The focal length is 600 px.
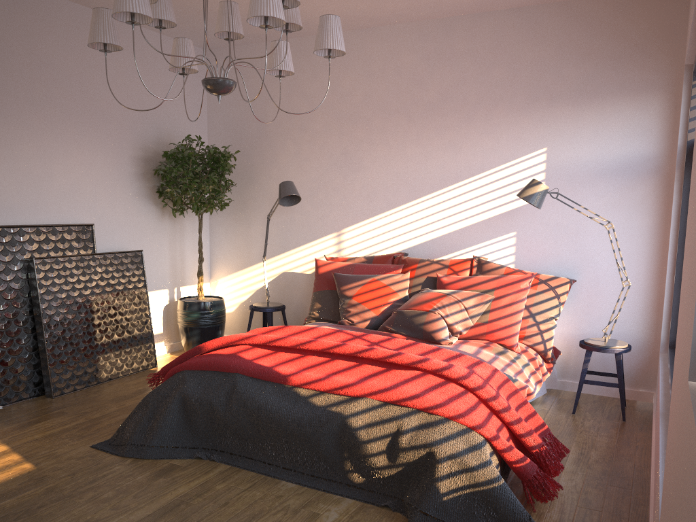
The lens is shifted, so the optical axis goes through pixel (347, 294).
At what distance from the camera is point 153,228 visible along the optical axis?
5467 millimetres

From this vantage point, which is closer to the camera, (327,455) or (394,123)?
(327,455)

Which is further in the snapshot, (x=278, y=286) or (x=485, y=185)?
(x=278, y=286)

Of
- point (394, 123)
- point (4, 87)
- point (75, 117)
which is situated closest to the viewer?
point (4, 87)

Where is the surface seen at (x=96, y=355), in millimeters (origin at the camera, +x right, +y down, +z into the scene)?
(-1962, 475, 4689)

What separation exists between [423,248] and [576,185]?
4.27 feet

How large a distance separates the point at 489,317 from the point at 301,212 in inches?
88.8

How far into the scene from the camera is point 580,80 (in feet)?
14.5

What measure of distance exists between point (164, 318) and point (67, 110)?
2.00 m

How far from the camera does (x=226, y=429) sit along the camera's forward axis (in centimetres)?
328

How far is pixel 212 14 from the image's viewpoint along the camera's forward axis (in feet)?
15.8

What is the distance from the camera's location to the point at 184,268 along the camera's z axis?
5872 millimetres

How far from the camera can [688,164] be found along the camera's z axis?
3.95 metres

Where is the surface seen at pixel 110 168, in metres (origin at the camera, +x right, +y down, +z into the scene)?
(-1.97, -1.05, 5.00)

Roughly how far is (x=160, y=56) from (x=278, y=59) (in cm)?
257

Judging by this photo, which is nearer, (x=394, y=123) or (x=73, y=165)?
(x=73, y=165)

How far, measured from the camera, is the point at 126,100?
508cm

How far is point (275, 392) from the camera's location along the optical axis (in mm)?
3208

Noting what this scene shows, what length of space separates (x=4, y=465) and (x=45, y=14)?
10.5ft

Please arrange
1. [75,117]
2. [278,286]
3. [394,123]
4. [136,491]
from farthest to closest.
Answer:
[278,286], [394,123], [75,117], [136,491]

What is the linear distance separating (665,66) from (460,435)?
3119 millimetres

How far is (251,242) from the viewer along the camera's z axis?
19.5ft

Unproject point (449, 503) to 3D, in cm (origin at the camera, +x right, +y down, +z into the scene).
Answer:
(44, 91, 261)
